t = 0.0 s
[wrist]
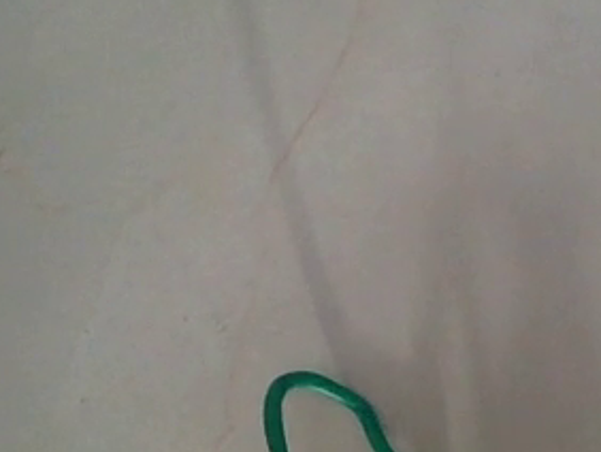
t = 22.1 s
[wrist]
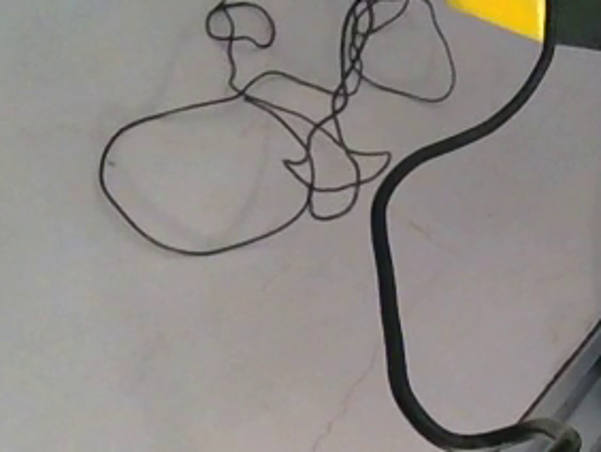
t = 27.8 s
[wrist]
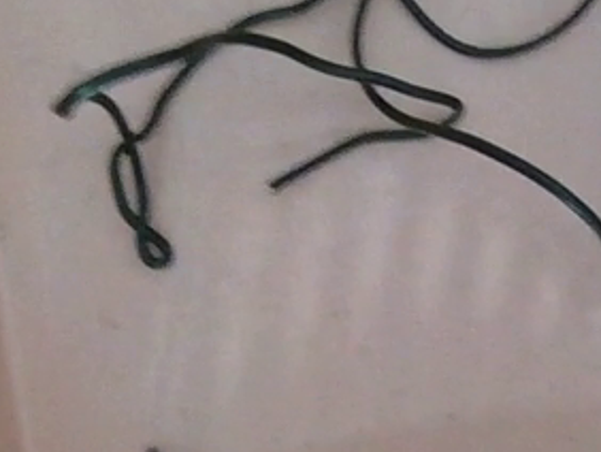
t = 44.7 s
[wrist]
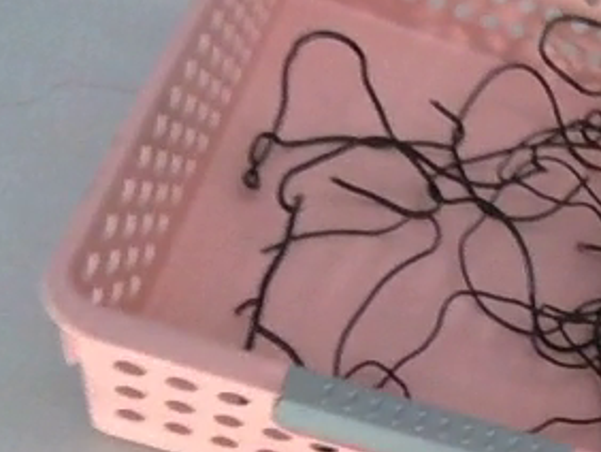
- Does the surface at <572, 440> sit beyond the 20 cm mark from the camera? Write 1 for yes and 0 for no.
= 1
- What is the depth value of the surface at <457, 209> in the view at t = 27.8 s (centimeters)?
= 20.4
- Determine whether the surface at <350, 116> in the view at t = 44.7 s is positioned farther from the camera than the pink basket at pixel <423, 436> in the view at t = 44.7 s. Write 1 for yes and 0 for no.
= 1
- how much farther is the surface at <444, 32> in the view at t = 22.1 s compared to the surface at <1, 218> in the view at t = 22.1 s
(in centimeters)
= 17.0
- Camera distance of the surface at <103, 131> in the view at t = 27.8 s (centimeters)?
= 21.3
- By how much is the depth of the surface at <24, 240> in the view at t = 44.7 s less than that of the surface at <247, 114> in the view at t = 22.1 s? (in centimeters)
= 15.1
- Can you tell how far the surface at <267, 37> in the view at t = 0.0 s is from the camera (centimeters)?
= 13.8
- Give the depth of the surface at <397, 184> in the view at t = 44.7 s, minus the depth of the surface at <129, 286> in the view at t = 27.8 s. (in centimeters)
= 16.6
